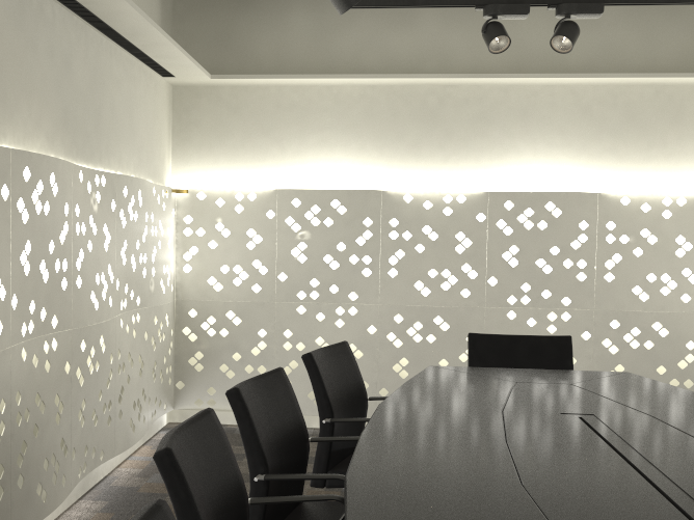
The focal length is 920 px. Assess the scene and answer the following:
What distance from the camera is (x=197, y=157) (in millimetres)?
5454

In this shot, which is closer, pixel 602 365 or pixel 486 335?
pixel 486 335

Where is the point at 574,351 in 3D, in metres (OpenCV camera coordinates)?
(1.27, 0.51, 5.25)

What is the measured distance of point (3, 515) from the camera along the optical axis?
2920 millimetres

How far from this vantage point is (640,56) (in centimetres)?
534

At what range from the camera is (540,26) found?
5354 millimetres

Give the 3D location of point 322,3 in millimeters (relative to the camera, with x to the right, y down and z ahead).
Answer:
(-145, -1487, 5402)

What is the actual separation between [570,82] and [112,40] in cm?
255

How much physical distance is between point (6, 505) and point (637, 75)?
3.88 m

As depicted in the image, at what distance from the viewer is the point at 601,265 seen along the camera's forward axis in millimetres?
5229

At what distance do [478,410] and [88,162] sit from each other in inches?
84.7

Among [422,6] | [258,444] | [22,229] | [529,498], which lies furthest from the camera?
[422,6]

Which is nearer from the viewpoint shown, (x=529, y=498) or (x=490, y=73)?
(x=529, y=498)

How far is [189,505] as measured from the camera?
1.60 metres

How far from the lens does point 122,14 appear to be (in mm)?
3689

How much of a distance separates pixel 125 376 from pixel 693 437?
9.04 ft

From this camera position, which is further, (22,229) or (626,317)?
(626,317)

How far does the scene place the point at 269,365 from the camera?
5.32 metres

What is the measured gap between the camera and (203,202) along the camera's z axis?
5326 millimetres

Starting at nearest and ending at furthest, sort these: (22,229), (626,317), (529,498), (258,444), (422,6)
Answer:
(529,498), (258,444), (22,229), (422,6), (626,317)

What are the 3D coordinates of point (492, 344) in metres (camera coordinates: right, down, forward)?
(0.59, 0.34, 3.79)

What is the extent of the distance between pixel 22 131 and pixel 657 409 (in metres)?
2.27

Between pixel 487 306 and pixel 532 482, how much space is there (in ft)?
11.3
